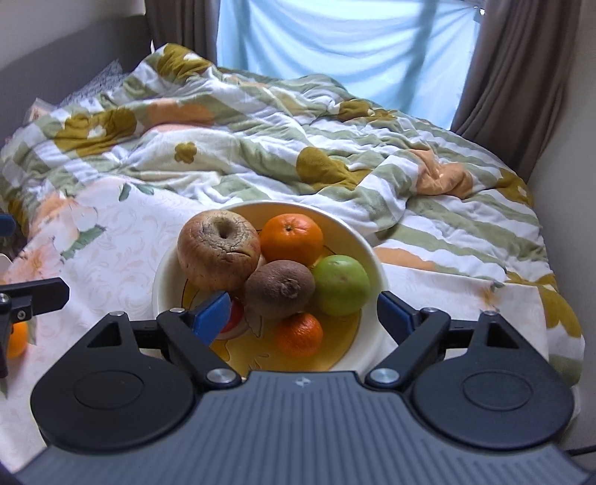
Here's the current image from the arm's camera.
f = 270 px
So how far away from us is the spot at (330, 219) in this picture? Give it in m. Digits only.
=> 0.271
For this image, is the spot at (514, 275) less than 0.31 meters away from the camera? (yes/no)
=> No.
